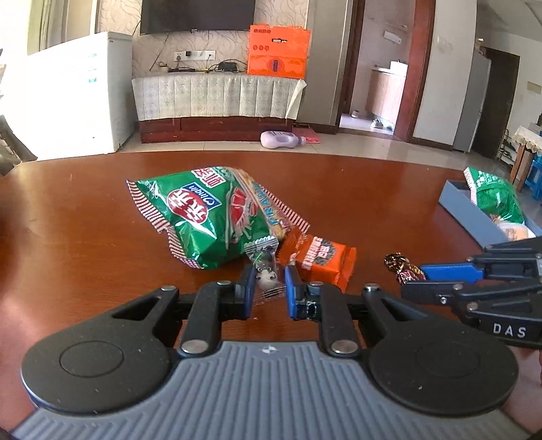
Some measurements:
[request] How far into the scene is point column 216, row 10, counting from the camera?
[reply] The depth is 144.9 cm.
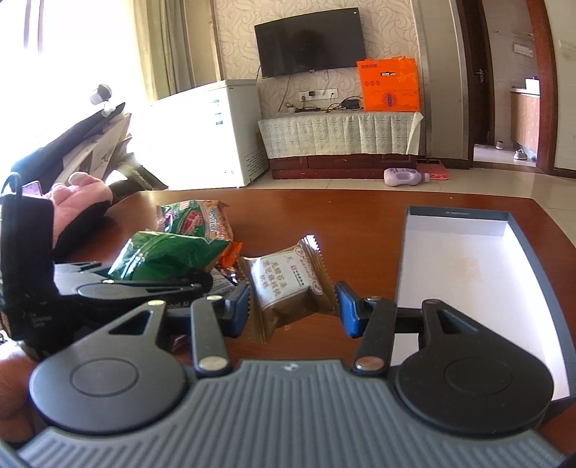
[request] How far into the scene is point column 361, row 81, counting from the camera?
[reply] The depth is 156.3 cm.
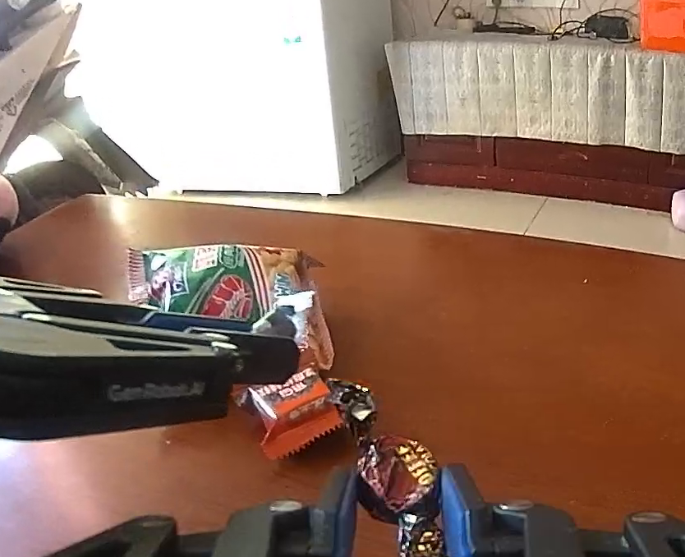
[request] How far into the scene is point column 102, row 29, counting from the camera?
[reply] The depth is 211.3 cm.
